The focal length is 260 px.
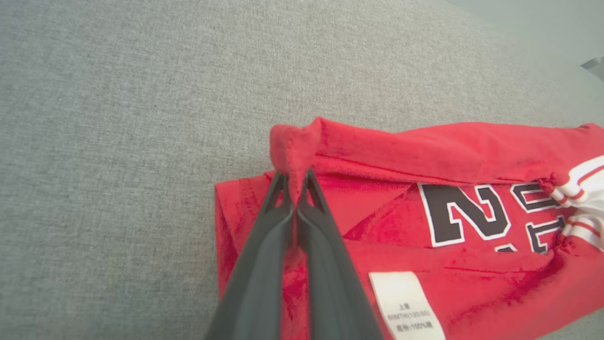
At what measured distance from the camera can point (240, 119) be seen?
151mm

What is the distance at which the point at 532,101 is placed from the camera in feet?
0.922

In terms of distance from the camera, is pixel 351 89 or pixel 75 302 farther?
pixel 351 89

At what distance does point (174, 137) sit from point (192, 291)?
0.077 metres

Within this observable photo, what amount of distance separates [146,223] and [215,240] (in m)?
0.033

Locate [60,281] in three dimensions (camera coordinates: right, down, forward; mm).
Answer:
(-101, 47, 102)

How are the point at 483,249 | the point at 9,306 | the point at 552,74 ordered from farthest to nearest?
the point at 552,74 > the point at 483,249 > the point at 9,306

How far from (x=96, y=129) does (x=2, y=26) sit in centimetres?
8.2

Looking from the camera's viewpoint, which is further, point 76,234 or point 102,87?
point 102,87

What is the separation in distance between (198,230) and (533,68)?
0.402 meters

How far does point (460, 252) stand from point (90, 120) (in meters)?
0.222

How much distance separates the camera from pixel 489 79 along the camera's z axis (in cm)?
26.4

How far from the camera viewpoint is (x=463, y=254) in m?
0.170

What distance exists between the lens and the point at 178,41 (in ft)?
0.498

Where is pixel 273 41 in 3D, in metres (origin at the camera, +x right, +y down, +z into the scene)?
(-0.020, -0.090, 0.178)

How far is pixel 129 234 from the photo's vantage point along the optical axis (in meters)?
0.115

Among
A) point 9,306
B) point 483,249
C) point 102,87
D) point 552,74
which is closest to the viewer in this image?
point 9,306

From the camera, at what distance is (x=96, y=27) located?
0.449 ft

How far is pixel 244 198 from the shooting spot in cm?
13.3

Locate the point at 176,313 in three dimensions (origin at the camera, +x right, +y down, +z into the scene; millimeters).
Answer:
(-56, 64, 115)

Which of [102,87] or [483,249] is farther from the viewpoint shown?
[483,249]

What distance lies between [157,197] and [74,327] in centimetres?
6.1

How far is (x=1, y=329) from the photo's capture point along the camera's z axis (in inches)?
3.56
